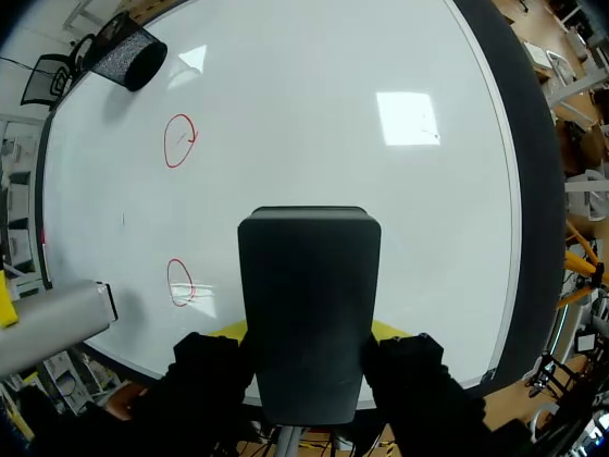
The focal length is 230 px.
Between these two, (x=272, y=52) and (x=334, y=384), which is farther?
(x=272, y=52)

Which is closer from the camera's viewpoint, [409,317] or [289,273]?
[289,273]

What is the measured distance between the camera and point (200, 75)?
194mm

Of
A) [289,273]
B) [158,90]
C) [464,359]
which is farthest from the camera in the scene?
[158,90]

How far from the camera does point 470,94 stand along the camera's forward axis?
0.516 feet

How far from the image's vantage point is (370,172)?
18.0 centimetres

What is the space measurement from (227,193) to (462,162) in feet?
0.71

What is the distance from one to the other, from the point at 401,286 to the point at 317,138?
14.7 centimetres

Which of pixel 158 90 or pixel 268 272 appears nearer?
pixel 268 272

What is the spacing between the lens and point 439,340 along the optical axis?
7.18 inches

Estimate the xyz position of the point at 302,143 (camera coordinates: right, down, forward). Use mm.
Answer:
(-1, -73, 186)

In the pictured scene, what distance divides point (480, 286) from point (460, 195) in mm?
93

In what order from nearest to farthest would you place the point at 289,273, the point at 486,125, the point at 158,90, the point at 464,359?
the point at 289,273 < the point at 486,125 < the point at 464,359 < the point at 158,90

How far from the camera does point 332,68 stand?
6.93 inches

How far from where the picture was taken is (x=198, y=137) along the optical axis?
19.9 centimetres

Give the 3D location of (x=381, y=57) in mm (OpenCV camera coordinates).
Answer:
(74, -168, 168)

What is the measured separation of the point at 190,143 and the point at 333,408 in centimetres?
24.7

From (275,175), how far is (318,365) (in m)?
0.15

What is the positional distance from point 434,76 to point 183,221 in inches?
11.48

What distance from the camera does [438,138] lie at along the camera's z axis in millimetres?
168

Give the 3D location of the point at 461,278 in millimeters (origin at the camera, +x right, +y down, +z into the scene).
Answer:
(148, 45, 175)

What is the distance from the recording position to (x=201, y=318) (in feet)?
0.71

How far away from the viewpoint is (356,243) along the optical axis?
0.254 ft
